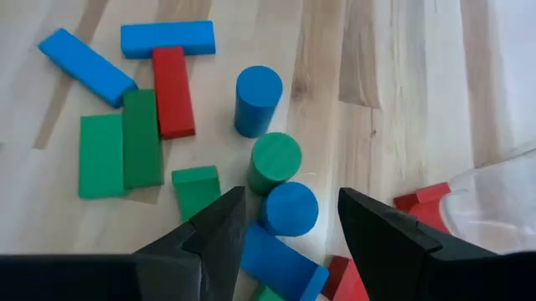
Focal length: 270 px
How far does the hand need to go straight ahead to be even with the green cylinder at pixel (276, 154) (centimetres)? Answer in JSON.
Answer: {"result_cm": 5.3}
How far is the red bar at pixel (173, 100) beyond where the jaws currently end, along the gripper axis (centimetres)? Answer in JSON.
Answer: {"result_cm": 11.3}
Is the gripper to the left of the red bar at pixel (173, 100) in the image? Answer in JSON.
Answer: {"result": false}
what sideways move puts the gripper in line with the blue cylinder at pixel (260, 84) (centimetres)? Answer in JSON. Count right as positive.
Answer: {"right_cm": -2.0}
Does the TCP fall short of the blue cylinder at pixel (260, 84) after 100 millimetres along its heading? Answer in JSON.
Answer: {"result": false}
